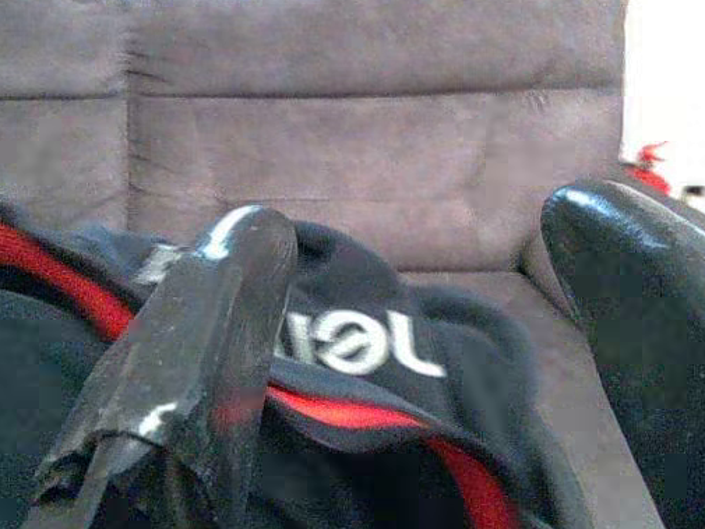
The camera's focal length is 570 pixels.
How far back from the spot at pixel (x=614, y=356) is the spot at pixel (x=41, y=108) along the optical axis in inches? -> 30.8 inches
How far back from the spot at pixel (x=226, y=264) is the spot at pixel (x=606, y=85) along the optical axis in inches? -> 36.6 inches
How far back from the spot at pixel (x=690, y=454) is the spot at pixel (x=164, y=76) along the optical axis in inches? -> 32.8 inches
How long would a straight line from the spot at pixel (x=614, y=356) to the spot at pixel (x=606, y=85) be in inches? -> 41.6 inches
